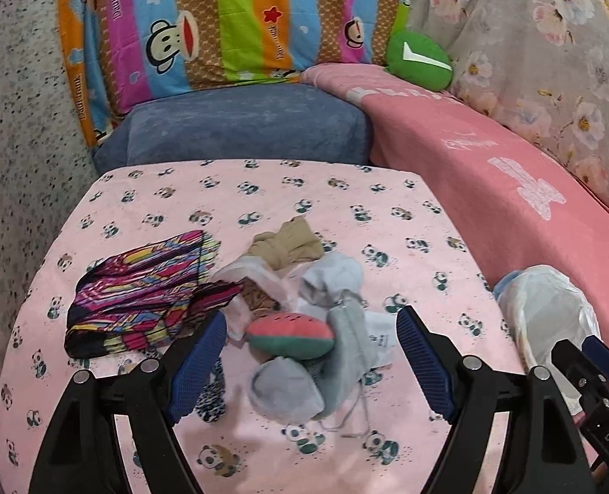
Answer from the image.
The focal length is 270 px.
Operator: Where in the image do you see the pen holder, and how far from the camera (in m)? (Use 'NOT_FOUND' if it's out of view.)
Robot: NOT_FOUND
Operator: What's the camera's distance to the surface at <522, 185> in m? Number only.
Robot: 0.465
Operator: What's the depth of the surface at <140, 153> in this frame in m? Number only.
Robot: 0.512
